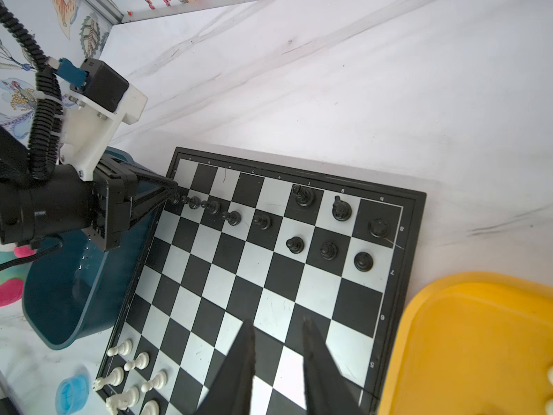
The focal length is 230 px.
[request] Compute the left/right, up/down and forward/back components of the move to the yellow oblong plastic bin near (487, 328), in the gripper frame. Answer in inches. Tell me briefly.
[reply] Go 6.4 in right, 3.0 in down and 2.1 in forward.
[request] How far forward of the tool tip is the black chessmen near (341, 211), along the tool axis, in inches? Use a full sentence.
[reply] Depth-wise, along the approach, the black chessmen near (341, 211) lies in front of the fingers by 4.6 in.
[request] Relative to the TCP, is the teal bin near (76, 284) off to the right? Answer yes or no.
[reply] no
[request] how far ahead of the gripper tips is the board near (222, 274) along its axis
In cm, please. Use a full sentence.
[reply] The fingertips would draw level with the board near (222, 274) after a forward move of 13.8 cm.
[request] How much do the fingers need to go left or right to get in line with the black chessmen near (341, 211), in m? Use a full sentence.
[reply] The side offset from the fingertips to the black chessmen near (341, 211) works out to 0.060 m right.
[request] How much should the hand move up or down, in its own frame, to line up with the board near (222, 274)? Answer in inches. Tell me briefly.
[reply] It's 4.0 in down in the gripper's frame.
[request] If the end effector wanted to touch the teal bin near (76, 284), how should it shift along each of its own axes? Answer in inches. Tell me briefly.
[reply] Shift 12.9 in left, 8.1 in down and 9.0 in forward.
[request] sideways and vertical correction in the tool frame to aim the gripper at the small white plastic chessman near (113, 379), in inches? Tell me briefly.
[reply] Shift 7.5 in left and 8.7 in down.
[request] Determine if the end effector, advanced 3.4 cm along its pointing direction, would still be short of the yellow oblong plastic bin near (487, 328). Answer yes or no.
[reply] yes
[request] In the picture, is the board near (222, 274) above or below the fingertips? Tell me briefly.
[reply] The board near (222, 274) appears above the fingertips in the picture.
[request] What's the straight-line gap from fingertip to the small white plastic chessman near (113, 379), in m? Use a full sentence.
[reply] The straight-line distance between the gripper tips and the small white plastic chessman near (113, 379) is 0.308 m.
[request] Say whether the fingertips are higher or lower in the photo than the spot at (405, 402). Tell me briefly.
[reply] In the photo, the fingertips appear higher than the spot at (405, 402).
